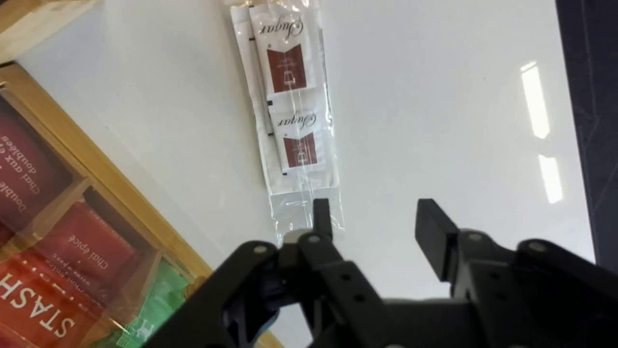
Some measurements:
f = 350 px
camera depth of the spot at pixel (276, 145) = 250 mm
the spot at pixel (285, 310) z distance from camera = 329 mm
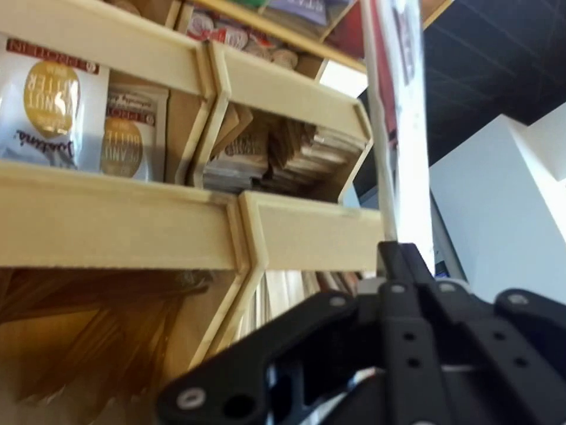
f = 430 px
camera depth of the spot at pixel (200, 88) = 313 mm
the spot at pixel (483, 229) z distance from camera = 2323 mm
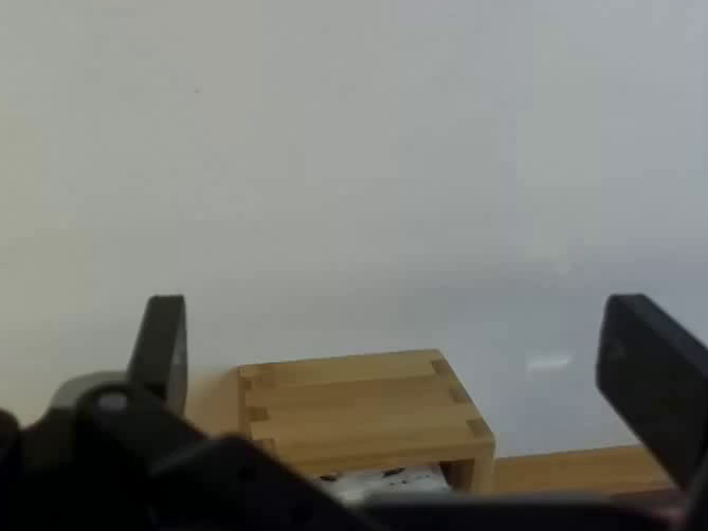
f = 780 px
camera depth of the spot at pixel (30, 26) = 257 mm
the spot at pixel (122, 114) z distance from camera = 277 mm
